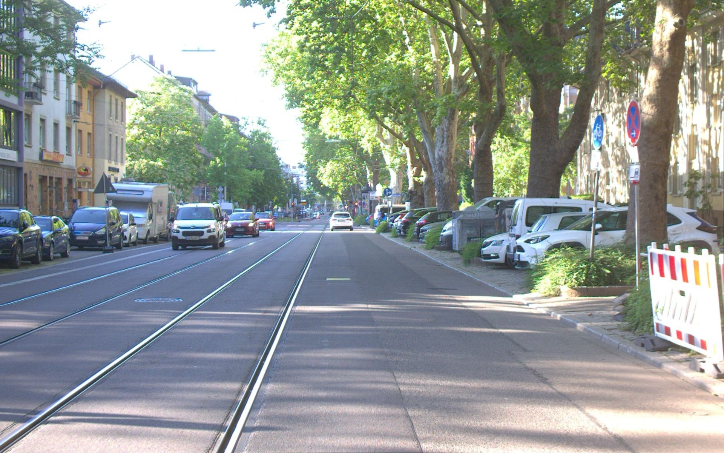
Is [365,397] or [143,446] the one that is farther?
[365,397]

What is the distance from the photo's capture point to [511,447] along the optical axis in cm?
835

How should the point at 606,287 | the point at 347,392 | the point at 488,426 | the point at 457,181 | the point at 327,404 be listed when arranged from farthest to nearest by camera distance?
the point at 457,181
the point at 606,287
the point at 347,392
the point at 327,404
the point at 488,426

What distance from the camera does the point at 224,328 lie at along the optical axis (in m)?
16.6

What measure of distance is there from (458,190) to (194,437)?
54.3m

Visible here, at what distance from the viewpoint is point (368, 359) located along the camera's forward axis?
13052mm

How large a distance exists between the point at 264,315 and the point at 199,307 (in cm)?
197

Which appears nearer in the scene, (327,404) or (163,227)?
(327,404)

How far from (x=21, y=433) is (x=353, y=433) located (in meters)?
2.19

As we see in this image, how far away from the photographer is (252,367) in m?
12.4

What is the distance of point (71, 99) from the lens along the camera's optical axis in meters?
75.7

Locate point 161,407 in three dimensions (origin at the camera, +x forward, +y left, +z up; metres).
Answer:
(9.99, 1.53, -1.43)

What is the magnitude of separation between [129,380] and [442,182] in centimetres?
6424

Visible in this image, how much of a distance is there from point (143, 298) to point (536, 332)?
7912 mm

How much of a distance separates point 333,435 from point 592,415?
7.35 feet

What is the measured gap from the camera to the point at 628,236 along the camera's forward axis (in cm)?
2591

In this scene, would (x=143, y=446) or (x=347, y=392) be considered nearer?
(x=143, y=446)

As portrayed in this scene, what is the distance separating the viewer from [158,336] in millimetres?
15676

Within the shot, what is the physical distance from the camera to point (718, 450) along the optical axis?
27.8 feet

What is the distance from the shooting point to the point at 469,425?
924 cm

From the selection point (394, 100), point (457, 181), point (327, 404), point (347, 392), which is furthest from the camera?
point (394, 100)

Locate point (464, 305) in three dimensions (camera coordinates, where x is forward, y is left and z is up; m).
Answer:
(21.09, -1.70, -1.36)

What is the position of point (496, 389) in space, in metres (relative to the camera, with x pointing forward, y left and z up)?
(11.09, -1.18, -1.43)
